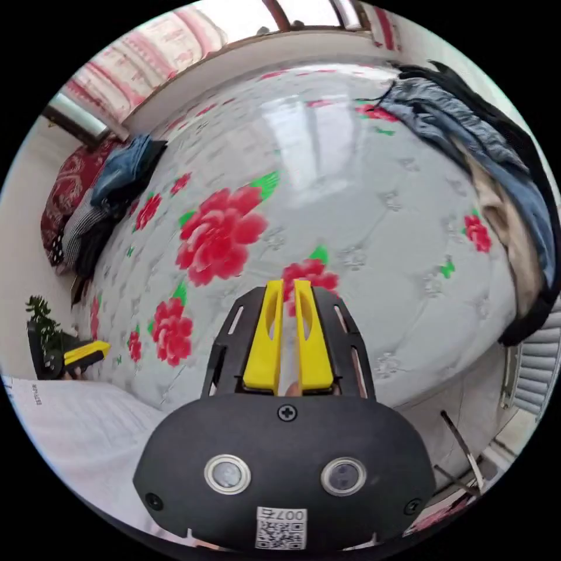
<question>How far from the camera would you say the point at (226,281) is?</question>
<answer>Somewhere near 14.4in.</answer>
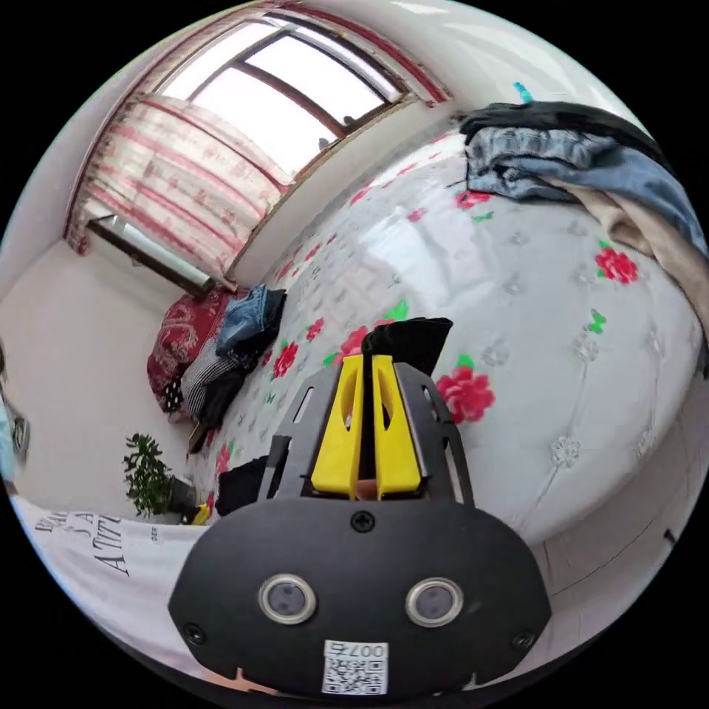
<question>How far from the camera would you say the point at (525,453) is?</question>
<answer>Somewhere near 9.6in.</answer>
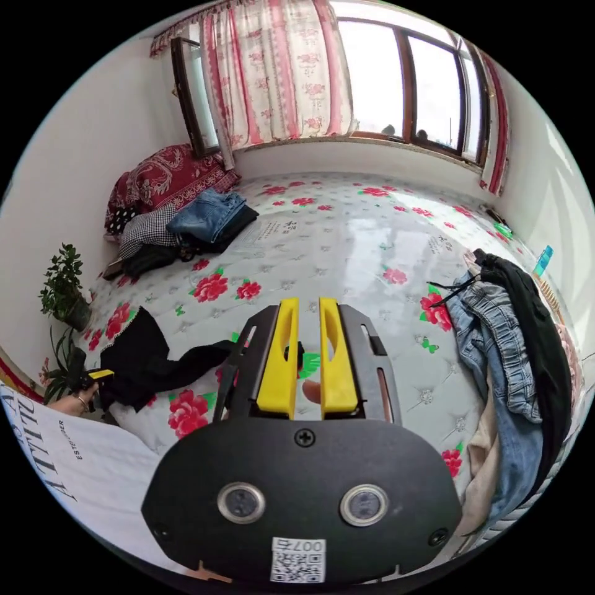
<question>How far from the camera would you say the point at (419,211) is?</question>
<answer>Somewhere near 49.2in.</answer>
